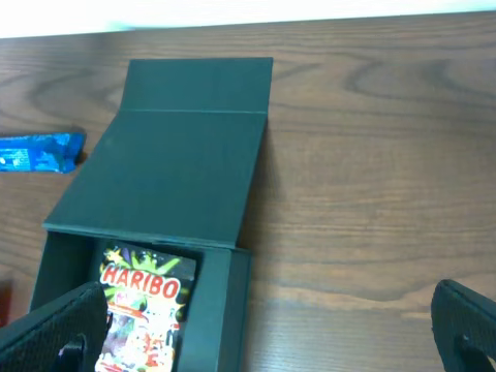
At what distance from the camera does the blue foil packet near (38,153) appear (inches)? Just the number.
16

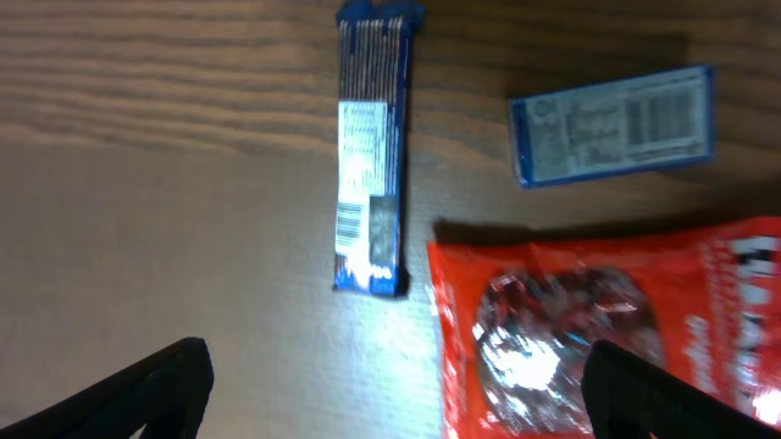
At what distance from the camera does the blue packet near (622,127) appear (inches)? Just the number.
6

